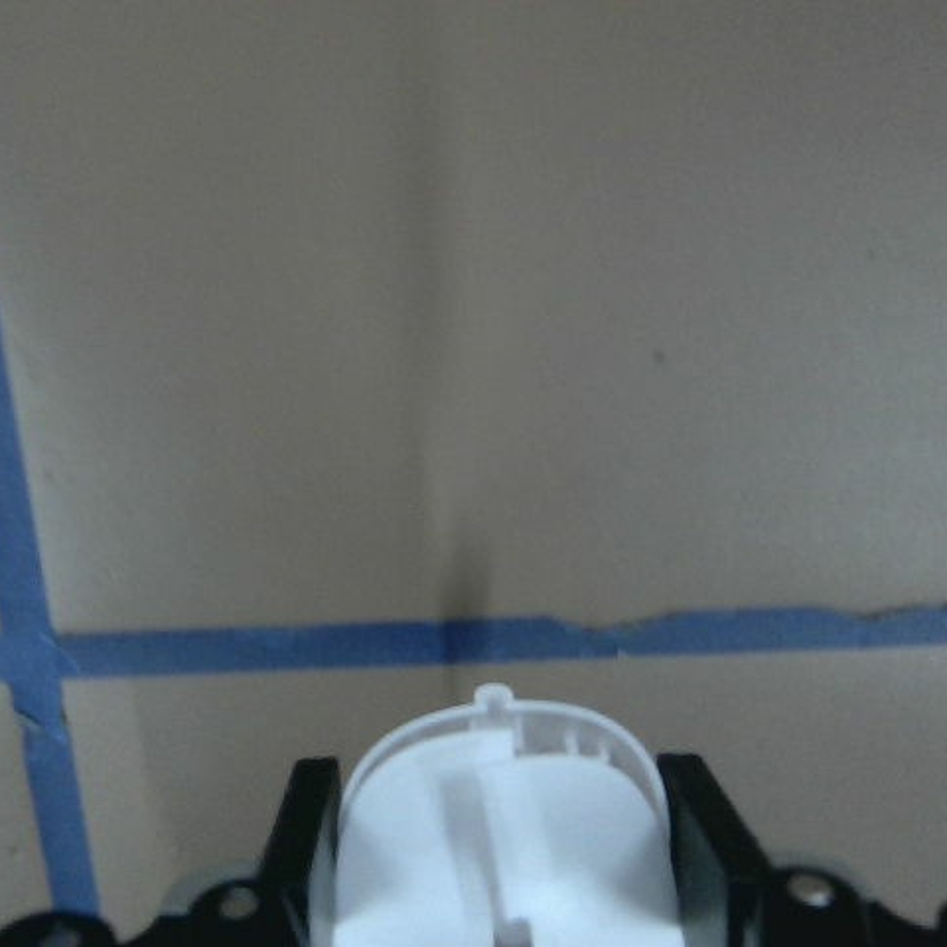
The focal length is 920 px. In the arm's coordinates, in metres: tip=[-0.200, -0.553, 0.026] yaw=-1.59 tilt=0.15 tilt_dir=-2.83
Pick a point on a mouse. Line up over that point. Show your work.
Mouse: pixel (494, 831)
Where the gripper would land: (495, 803)
Error right in the picture ≈ -0.003 m
Error up in the picture ≈ 0.010 m (as if seen from straight overhead; perspective puts the point's pixel below the landing spot)
Picture right, in the arm's axes = (cos(yaw), sin(yaw)) = (cos(-1.59), sin(-1.59)) = (-0.019, -1.000)
Picture up, in the arm's axes = (-sin(yaw), cos(yaw)) = (1.000, -0.019)
Move = error right × picture right + error up × picture up = -0.003 × (-0.019, -1.000) + 0.010 × (1.000, -0.019) = (0.010, 0.003) m
Goal = tip + move = (-0.200, -0.553) + (0.010, 0.003) = (-0.190, -0.550) m
Distance to move = √(0.010² + 0.003²) = 0.010 m
Lined up before the move (within 0.02 m)? 0.010 < 0.02, so yes
